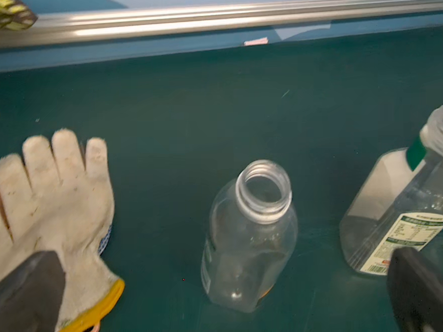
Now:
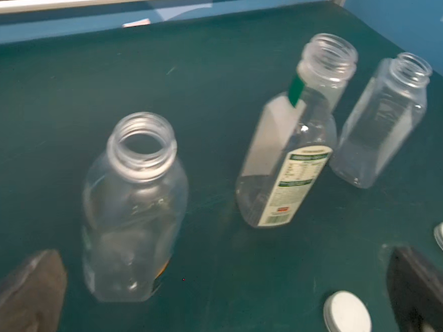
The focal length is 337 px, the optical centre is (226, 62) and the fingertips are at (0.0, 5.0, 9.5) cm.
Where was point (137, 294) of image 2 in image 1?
[242, 305]
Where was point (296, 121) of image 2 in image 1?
[413, 179]
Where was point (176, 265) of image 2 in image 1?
[276, 286]
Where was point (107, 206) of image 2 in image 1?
[228, 232]
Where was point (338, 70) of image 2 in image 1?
out of view
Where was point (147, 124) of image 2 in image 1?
[268, 170]
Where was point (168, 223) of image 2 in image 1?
[278, 258]
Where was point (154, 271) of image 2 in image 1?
[259, 292]
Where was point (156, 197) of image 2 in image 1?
[270, 235]
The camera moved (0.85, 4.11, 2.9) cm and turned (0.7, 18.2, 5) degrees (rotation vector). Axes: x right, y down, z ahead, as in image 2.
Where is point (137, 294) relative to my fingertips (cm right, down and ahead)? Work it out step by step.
In image 1: (242, 305)
Lens distortion: small, but non-square pixels can throw off triangulation
Estimated depth ≈ 26.6 cm
Right of the camera ≈ -7.1 cm
Down from the camera ≈ 17.0 cm
From the fingertips = (right, down, depth) − fingertips = (-7.1, 17.0, 26.6) − (0.0, 5.0, 9.5) = (-7.1, 12.0, 17.1) cm
Between the fingers? no
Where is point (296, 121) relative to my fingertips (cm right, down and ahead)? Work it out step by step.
In image 1: (413, 179)
Lens distortion: small, but non-square pixels can throw off triangulation
Estimated depth ≈ 27.8 cm
Right of the camera ≈ 5.8 cm
Down from the camera ≈ 4.5 cm
From the fingertips = (right, down, depth) − fingertips = (5.8, 4.5, 27.8) − (0.0, 5.0, 9.5) = (5.8, -0.5, 18.3) cm
Between the fingers? no
